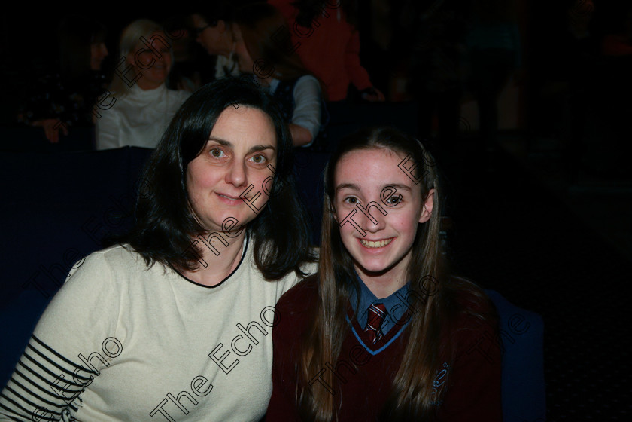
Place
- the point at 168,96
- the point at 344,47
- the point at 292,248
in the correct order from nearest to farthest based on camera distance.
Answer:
the point at 292,248, the point at 168,96, the point at 344,47

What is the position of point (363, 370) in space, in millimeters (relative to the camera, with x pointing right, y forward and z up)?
(105, 1339, -357)

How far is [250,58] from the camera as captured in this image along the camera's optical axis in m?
2.78

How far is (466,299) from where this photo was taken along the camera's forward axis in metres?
1.36

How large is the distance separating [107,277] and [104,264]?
3 centimetres

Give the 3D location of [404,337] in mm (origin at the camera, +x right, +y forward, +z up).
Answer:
(200, 1351, -285)

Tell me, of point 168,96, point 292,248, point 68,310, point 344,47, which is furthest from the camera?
point 344,47

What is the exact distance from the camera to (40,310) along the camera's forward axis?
141 centimetres

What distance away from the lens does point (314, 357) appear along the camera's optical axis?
134 cm

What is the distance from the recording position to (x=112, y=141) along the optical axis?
10.1 feet

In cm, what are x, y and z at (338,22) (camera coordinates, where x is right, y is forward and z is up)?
(13, 363, 114)

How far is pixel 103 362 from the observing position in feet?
4.19

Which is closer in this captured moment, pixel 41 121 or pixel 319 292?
pixel 319 292

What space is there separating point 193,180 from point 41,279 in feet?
2.62

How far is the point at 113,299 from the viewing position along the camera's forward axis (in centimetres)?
126

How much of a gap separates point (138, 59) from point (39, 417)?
7.22ft

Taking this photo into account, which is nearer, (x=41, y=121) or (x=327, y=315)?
(x=327, y=315)

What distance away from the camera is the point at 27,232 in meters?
1.82

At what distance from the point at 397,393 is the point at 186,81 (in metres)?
3.26

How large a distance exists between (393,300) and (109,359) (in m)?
0.65

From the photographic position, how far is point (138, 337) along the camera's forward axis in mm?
1267

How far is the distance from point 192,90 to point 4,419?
280cm
